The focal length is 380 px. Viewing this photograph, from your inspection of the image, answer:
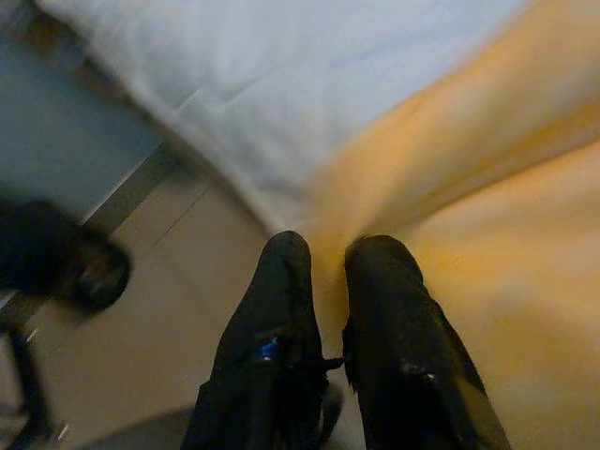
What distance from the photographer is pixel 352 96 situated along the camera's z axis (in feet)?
0.719

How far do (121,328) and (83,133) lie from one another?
0.489m

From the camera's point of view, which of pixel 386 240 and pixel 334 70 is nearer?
pixel 386 240

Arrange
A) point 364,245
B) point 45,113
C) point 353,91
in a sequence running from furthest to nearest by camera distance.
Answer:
point 45,113 → point 353,91 → point 364,245

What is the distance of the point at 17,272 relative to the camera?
90.2 centimetres

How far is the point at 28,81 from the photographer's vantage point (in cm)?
81.6

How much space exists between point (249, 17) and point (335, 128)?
144 mm

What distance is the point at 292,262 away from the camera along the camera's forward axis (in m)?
0.076

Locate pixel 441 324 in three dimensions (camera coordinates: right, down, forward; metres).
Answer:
(0.024, 0.018, 0.066)

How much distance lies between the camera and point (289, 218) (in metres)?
0.278

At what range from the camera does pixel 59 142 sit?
0.908 m

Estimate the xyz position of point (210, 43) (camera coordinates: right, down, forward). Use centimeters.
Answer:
(-7.6, -14.9, 31.7)

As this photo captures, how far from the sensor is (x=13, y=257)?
0.876m

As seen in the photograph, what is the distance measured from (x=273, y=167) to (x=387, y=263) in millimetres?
197

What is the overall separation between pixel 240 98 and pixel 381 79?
0.117 m

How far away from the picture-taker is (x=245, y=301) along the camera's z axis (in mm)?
72

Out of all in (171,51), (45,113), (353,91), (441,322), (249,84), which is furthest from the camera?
(45,113)

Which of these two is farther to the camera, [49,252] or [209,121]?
[49,252]

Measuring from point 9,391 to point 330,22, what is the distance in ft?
3.738

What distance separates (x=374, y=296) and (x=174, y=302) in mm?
909

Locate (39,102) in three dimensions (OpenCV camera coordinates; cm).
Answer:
(-58.6, -26.6, 84.5)

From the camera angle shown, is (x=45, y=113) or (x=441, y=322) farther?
(x=45, y=113)

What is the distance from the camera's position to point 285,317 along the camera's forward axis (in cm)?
6.4
